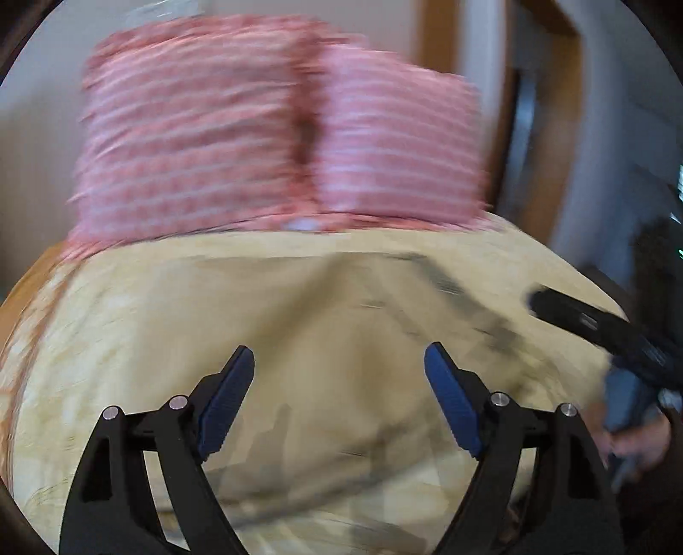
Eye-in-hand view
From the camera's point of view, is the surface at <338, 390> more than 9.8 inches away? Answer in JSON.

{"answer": false}

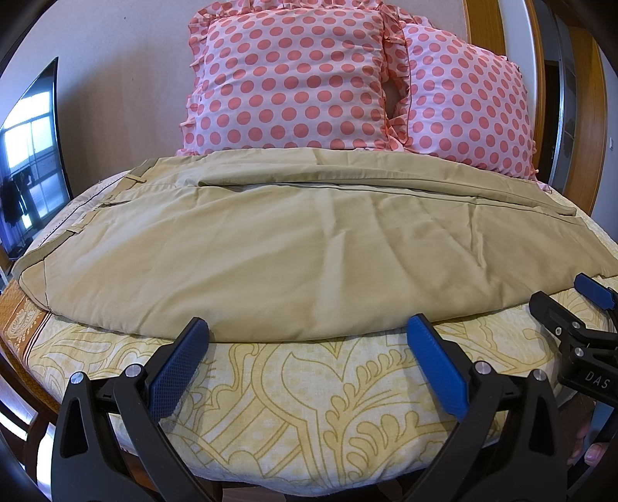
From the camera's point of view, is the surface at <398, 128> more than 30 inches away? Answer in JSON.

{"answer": false}

